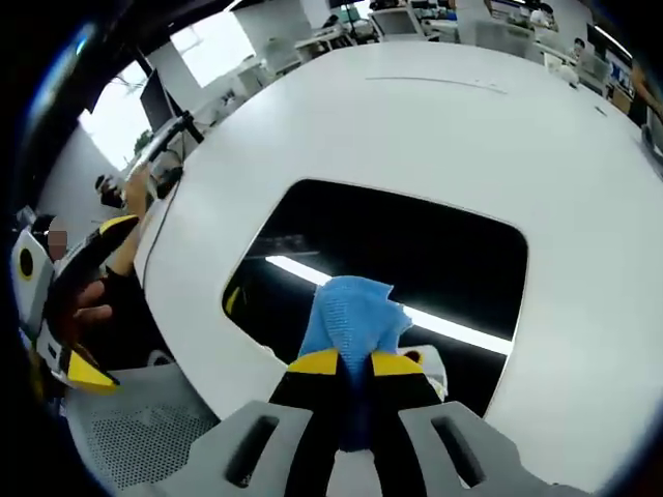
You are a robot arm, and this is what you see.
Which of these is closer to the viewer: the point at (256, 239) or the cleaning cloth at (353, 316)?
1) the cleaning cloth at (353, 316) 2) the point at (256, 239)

1) the cleaning cloth at (353, 316)

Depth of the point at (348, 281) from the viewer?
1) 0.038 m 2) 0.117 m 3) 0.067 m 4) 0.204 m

2) 0.117 m

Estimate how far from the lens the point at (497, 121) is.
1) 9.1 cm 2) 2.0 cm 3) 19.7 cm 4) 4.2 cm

3) 19.7 cm

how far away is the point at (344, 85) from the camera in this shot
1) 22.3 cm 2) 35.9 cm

2) 35.9 cm

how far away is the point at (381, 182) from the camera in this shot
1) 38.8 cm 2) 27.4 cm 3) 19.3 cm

3) 19.3 cm

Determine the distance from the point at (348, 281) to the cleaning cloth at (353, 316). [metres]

0.020 m.

